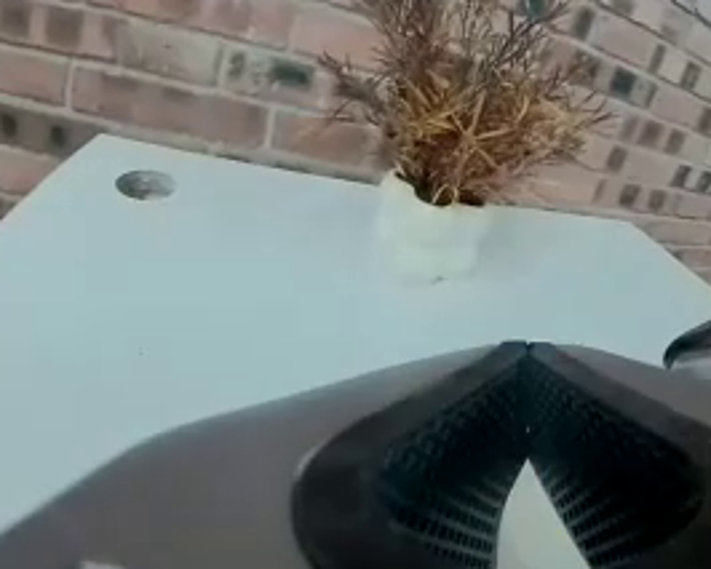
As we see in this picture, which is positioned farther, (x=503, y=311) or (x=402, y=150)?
(x=503, y=311)

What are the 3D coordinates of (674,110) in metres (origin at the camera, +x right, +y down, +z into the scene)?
(0.508, -0.264, 0.468)

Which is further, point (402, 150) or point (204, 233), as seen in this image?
point (204, 233)

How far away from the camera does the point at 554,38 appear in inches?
15.72

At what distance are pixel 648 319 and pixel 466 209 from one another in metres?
0.26

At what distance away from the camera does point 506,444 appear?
0.10 metres

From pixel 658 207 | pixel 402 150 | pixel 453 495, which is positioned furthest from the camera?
pixel 658 207

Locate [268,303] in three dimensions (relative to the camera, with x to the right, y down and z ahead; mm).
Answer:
(-63, 14, 320)

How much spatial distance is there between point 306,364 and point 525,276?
0.25 metres

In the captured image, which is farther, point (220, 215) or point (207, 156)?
point (207, 156)

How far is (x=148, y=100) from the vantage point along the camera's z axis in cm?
43.5

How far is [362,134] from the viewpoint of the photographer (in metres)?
0.47

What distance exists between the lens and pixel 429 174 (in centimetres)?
30.7

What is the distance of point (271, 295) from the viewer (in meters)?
0.33

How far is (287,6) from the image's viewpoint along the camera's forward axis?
37.9cm

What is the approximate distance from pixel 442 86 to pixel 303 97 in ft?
0.81

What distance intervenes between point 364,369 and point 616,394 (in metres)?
0.22

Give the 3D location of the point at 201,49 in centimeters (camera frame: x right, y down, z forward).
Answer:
(-18.2, -23.4, 40.4)

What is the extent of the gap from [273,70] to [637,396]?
0.46 meters

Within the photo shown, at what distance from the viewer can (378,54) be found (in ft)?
1.36

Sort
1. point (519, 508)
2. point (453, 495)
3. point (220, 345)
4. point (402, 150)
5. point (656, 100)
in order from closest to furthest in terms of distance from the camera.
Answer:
point (453, 495) → point (519, 508) → point (220, 345) → point (402, 150) → point (656, 100)

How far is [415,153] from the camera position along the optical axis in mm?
298

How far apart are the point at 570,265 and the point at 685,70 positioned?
399 millimetres
